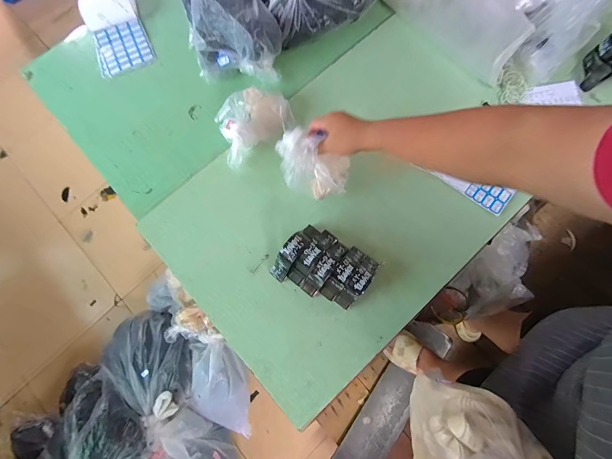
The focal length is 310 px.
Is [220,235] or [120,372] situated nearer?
[220,235]

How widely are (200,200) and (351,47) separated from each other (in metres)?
0.520

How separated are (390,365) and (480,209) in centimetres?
73.7

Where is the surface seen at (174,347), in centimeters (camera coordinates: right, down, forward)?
(-48.6, 43.5, 112.7)

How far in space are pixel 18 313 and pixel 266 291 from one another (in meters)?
1.433

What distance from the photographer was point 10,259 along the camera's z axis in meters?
1.389

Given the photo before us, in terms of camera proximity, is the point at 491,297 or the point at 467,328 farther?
the point at 467,328

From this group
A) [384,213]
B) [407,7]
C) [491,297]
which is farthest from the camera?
[491,297]

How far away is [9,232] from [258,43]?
153.6 cm

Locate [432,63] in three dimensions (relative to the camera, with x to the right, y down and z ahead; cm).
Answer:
(30.6, -40.3, 74.0)

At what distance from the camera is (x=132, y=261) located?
4.679 ft

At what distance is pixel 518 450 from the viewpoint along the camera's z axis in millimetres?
337

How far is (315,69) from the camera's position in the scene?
732 millimetres

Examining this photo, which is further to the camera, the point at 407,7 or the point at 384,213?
the point at 407,7

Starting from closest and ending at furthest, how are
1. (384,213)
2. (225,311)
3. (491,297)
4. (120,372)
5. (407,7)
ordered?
(225,311), (384,213), (407,7), (491,297), (120,372)

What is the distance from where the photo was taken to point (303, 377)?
1.822ft

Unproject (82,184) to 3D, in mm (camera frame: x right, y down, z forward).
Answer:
(-1057, -214, 1444)

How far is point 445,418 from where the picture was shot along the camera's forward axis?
1.255 ft

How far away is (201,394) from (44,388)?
746 millimetres

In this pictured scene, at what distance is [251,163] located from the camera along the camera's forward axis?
66.2cm

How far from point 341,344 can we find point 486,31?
724 millimetres

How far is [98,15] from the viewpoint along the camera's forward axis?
73.5cm

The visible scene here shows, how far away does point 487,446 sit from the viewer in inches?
13.48
